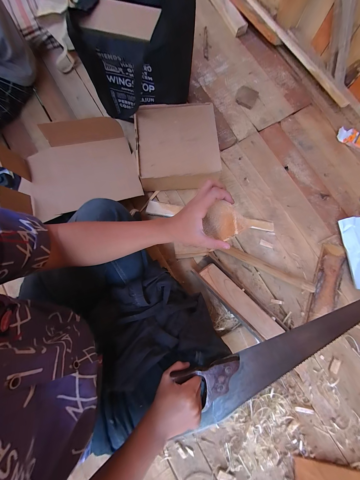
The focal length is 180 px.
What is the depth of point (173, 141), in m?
0.555
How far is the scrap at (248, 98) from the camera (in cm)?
71.2
